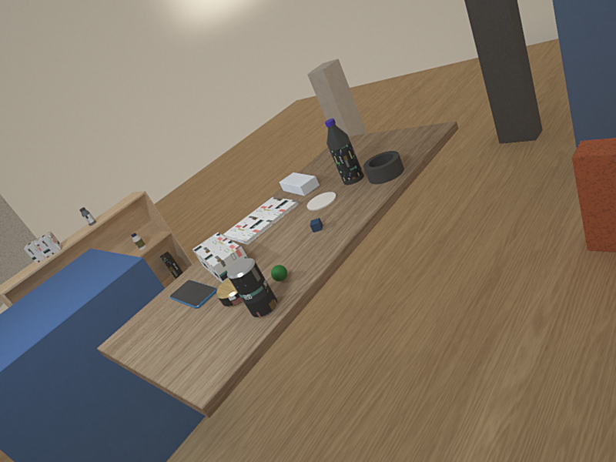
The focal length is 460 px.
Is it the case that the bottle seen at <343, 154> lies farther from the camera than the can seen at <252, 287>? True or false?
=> True
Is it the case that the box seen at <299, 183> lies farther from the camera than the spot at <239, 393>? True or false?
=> False
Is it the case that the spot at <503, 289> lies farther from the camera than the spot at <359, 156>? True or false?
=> True
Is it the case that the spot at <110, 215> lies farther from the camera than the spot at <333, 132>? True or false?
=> True
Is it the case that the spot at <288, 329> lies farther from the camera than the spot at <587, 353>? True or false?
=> True
